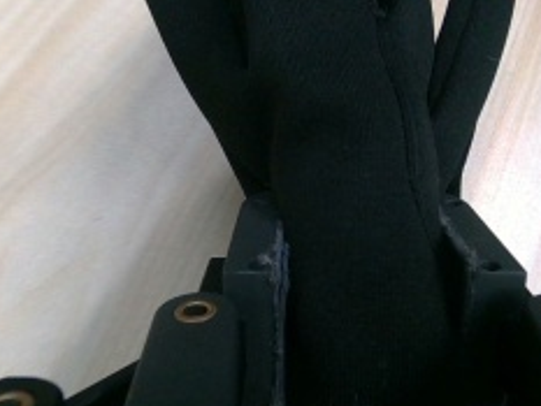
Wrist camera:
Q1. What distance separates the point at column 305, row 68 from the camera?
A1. ~86mm

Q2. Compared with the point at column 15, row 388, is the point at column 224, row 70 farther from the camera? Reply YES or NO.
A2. YES

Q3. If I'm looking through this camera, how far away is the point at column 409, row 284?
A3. ~82mm

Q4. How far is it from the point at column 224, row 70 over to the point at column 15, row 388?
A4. ~62mm

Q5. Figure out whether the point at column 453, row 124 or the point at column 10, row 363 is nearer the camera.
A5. the point at column 453, row 124

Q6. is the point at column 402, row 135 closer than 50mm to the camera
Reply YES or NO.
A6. NO

